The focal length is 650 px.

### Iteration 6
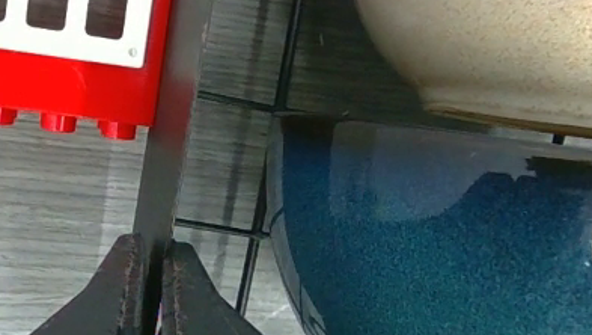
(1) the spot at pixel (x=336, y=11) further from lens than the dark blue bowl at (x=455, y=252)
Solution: Yes.
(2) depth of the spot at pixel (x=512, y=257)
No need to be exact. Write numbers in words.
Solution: Ten centimetres.
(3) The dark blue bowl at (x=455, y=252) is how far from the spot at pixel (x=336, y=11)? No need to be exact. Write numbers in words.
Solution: Twelve centimetres.

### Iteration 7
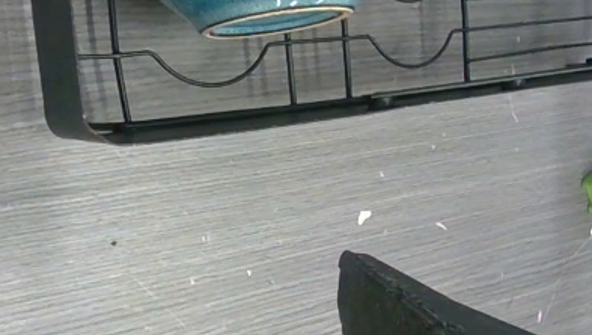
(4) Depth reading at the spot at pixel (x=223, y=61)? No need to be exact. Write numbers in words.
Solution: Thirty-three centimetres.

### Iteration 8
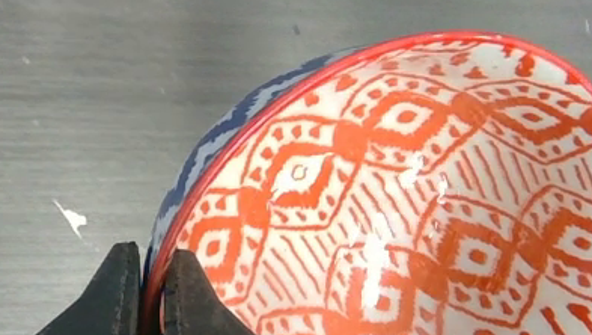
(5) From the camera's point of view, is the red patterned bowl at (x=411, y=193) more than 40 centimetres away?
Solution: No.

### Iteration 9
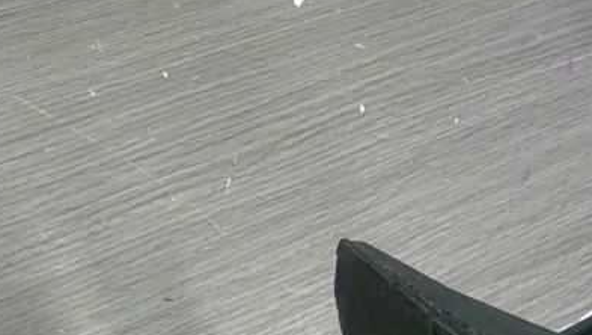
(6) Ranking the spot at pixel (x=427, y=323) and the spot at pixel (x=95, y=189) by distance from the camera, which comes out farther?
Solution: The spot at pixel (x=95, y=189).
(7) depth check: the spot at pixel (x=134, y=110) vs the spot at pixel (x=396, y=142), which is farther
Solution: The spot at pixel (x=396, y=142).

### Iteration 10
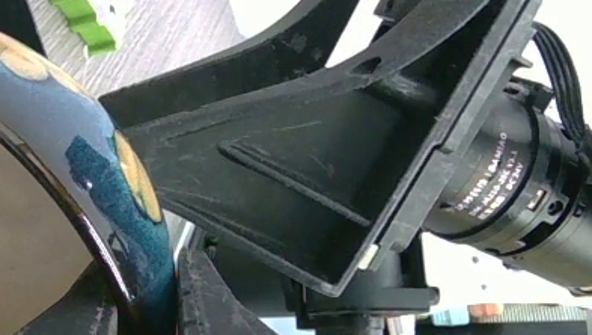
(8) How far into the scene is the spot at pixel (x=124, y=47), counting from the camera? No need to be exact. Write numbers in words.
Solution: Forty centimetres.

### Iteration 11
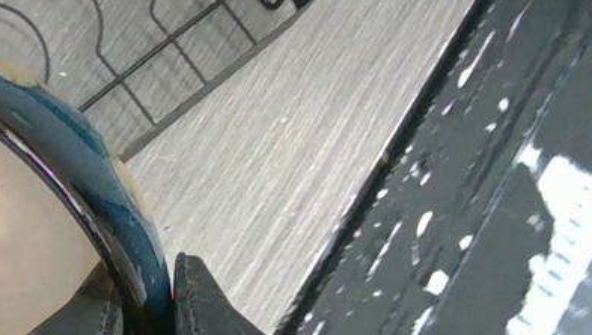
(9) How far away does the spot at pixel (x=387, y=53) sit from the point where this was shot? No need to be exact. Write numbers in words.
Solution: Forty centimetres.
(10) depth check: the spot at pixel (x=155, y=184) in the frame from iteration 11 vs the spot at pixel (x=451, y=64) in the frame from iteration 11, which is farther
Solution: The spot at pixel (x=451, y=64) in the frame from iteration 11.
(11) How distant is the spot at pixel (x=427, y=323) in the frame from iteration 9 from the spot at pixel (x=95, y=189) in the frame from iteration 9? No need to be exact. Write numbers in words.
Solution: Nineteen centimetres.
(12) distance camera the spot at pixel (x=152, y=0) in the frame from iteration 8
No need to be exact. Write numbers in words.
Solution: Thirty-one centimetres.
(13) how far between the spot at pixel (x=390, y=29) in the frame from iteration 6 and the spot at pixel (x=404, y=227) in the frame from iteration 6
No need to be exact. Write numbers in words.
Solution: Four centimetres.
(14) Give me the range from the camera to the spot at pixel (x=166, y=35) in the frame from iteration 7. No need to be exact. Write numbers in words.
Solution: Thirty-one centimetres.
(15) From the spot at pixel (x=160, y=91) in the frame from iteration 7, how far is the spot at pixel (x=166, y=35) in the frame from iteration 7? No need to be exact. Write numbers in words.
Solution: Three centimetres.
